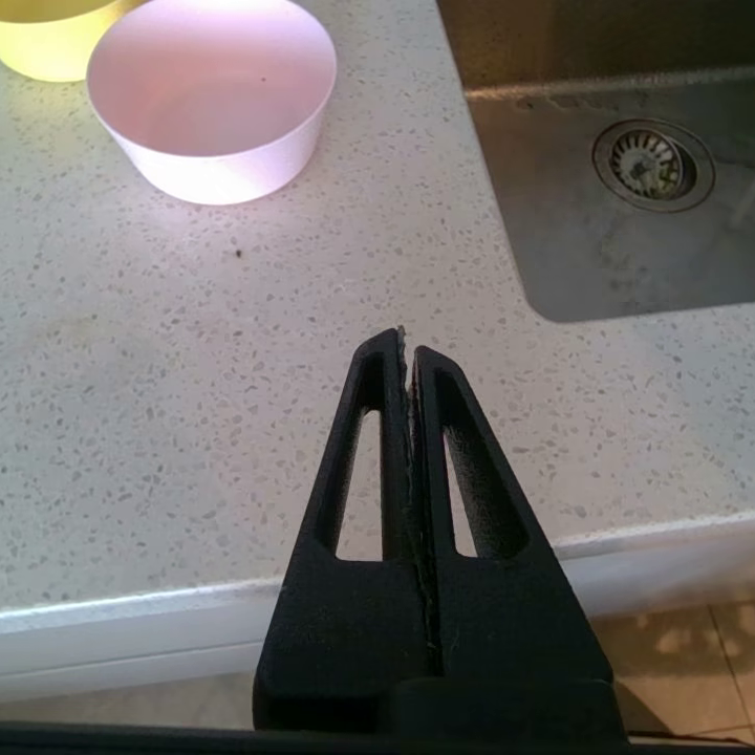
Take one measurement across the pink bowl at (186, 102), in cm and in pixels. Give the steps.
Actual size ≈ 11.7 cm
Edges: (90, 102), (327, 102)
Apparent size = 327 − 90 = 237 px
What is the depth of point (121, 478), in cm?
28.2
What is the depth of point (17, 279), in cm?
32.6
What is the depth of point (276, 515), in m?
0.275
